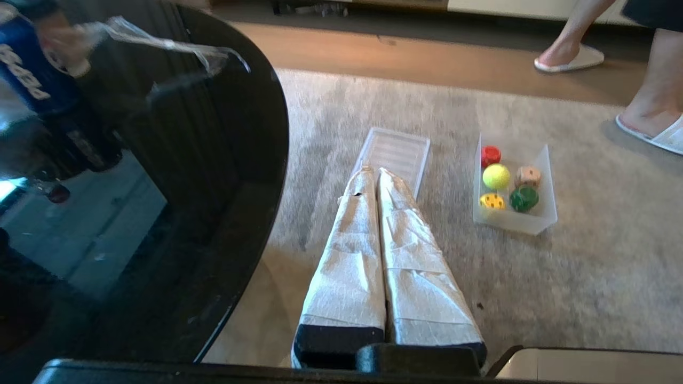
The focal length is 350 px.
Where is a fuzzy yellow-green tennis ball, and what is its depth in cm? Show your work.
Location: (497, 174)
Opposite edges: (482, 176), (510, 176)
Apparent size = 510 - 482 = 28 px
Physical size: about 6.9 cm
Distance = focal length * physical size / apparent size = 350 * 6.9 / 28 = 86.2 cm
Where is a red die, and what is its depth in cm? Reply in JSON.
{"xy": [489, 151], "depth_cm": 95.5}
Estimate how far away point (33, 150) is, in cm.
42.3
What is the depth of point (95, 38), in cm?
47.8
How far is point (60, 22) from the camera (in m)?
0.461
